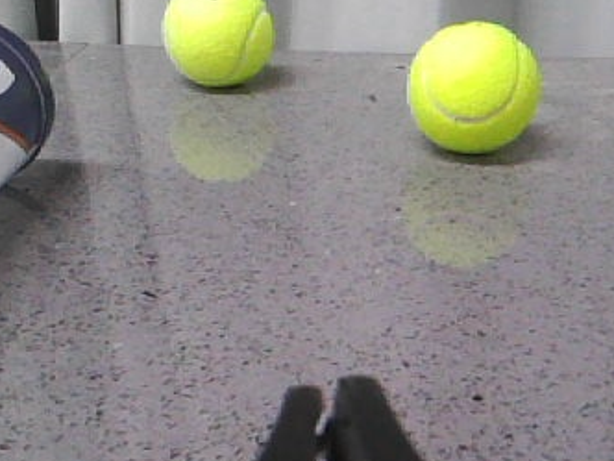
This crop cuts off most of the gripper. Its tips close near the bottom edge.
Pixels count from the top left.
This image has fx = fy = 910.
The tennis ball seen at <474, 87> is positioned to the gripper's right.
Counting only the direction the gripper points, the tennis ball seen at <474, 87> is ahead of the jaw tips by 0.34 meters.
